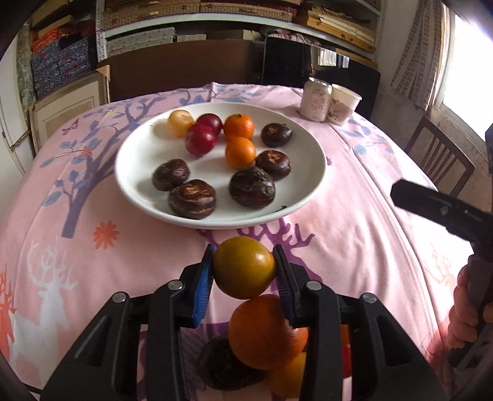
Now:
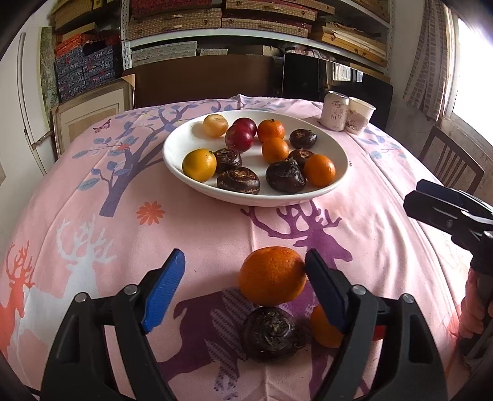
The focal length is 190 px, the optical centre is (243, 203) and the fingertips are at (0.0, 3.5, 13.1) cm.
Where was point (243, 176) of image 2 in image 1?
[194, 193]
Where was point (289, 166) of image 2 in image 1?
[254, 177]
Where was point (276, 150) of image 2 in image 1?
[241, 153]
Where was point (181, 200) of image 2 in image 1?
[134, 220]
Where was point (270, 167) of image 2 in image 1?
[233, 176]
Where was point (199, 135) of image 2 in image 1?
[162, 135]
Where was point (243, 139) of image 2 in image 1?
[204, 141]
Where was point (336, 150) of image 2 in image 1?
[313, 148]
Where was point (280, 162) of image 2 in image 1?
[244, 171]
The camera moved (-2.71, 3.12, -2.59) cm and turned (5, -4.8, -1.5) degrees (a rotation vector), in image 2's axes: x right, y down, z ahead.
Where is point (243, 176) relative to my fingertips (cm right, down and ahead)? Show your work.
Match in image 1: (194, 193)
Lens distortion: small
Corrected for the turn = (194, 193) rotated by (-5, 4.8, 1.5) degrees = (211, 209)
Shift in y = 209 - 176 = 33 px
Pixels from centre = 209 - 203 = 6 px
Depth = (focal length * move down - pixels from centre * move ahead) / shift = (190 * 3.12 - 6 * (-2.59)) / 33 = (592.8 - (-15.54)) / 33 = 608.34 / 33 = 18.4 cm
Right of the camera = (x - centre x) * depth / focal length = (243 - 243) * 18.4 / 190 = 0.0 cm
Down from the camera = (y - centre y) * depth / focal length = (176 - 203) * 18.4 / 190 = -2.6 cm
From the fingertips = (right, down, depth) - fingertips = (0.0, -2.6, 18.4) - (0.0, 3.5, 13.1) = (0.0, -6.1, 5.3) cm
Would the fingertips close on that exact spot? no
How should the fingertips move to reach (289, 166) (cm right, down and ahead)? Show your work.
Match in image 1: (254, 177)
Lens distortion: small
Corrected for the turn = (254, 177) rotated by (-5, 4.8, 1.5) degrees = (270, 194)
Shift in y = 194 - 166 = 28 px
Pixels from centre = 194 - 203 = -9 px
Depth = (focal length * move down - pixels from centre * move ahead) / shift = (190 * 3.12 - (-9) * (-2.59)) / 28 = (592.8 - 23.31) / 28 = 569.49 / 28 = 20.3 cm
Right of the camera ≈ 5.2 cm
Down from the camera ≈ -4.1 cm
From the fingertips = (right, down, depth) - fingertips = (5.2, -4.1, 20.3) - (0.0, 3.5, 13.1) = (5.2, -7.6, 7.2) cm
Would the fingertips close on that exact spot? no
